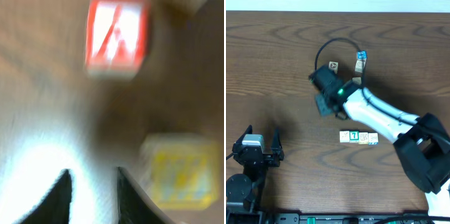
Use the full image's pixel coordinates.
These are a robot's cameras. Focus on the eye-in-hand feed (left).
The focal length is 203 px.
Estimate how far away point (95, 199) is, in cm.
13.8
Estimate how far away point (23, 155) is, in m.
0.14
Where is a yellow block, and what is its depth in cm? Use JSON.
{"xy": [182, 171], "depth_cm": 10.3}
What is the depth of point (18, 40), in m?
0.14
